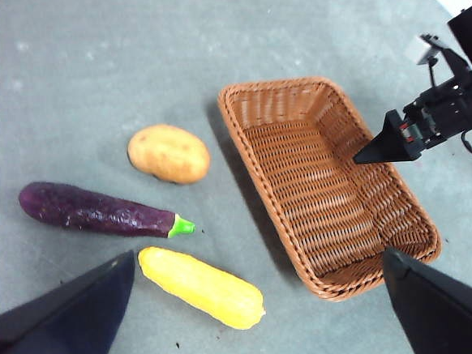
tcp to the glossy purple eggplant along the approach axis, how far
Report lengths in inches. Leave out the unit.
8.6
What's the sideways correction so the jaws line up with the glossy purple eggplant? Report lengths in inches. Leave out the unit. Positive means left.
6.4
